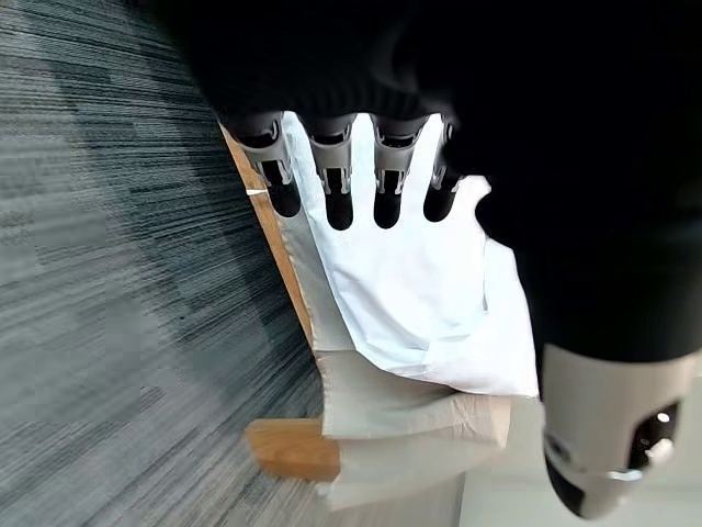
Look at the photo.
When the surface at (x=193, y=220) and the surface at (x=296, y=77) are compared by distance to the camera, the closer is the surface at (x=296, y=77).
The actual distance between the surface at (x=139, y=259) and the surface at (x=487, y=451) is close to 64.2 cm.
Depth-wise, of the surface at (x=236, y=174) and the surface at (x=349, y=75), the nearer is the surface at (x=349, y=75).
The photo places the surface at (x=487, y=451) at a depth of 53.0 cm.
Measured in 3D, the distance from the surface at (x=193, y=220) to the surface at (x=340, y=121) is 65.1 cm.
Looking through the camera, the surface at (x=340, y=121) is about 11.5 cm away.
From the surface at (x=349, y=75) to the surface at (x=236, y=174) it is 81.0 cm.
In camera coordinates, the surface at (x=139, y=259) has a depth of 57.9 cm.
